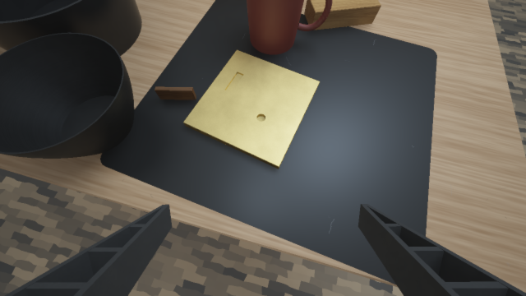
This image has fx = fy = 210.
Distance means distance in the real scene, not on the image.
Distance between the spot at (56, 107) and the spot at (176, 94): 16 cm
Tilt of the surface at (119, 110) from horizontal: 76°
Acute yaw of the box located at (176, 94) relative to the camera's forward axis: 87°
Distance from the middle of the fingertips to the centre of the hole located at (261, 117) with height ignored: 15 cm
